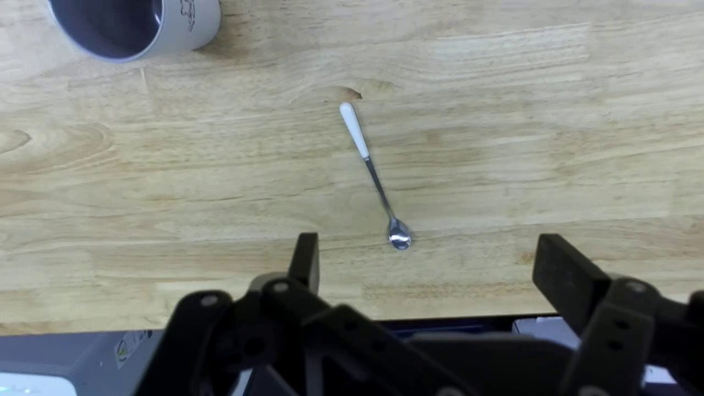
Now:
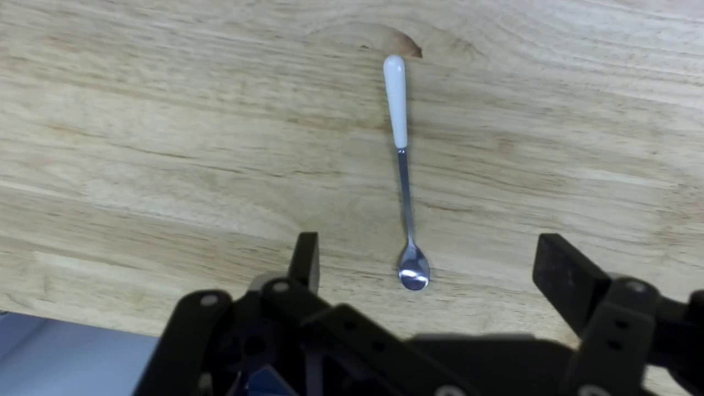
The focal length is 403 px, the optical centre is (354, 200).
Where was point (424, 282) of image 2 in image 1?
[408, 242]
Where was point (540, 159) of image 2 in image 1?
[458, 140]
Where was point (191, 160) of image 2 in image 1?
[239, 198]
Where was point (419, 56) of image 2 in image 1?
[360, 98]
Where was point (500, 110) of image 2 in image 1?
[421, 117]
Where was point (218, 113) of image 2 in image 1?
[248, 164]
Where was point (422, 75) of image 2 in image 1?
[366, 108]
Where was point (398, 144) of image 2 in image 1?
[363, 155]
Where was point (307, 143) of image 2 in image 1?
[307, 169]
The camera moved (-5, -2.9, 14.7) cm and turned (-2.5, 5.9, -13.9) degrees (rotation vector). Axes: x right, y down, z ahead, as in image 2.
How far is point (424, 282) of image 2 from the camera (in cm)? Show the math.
Same point in image 1: (408, 242)
Lens distortion: small
With the camera's turn undone = (408, 242) rotated by (2.5, -5.9, 13.9) degrees = (357, 231)
Disparity in x = 357 - 424 = -67 px
Pixels from centre = 357 - 354 = 3 px
Depth = (focal length · move right - pixels from centre · move ahead) / disparity = (403 · (-5) - 3 · 14.7) / (-67) = (-2015 - 44.1) / (-67) = -2059.1 / (-67) = 30.7 cm
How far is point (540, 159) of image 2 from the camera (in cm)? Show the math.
Same point in image 1: (458, 140)
Lens distortion: small
With the camera's turn undone = (458, 140) rotated by (2.5, -5.9, 13.9) degrees = (429, 145)
Disparity in x = 429 - 540 = -111 px
Pixels from centre = 429 - 354 = 75 px
Depth = (focal length · move right - pixels from centre · move ahead) / disparity = (403 · (-5) - 75 · 14.7) / (-111) = (-2015 - 1102.5) / (-111) = -3117.5 / (-111) = 28.1 cm
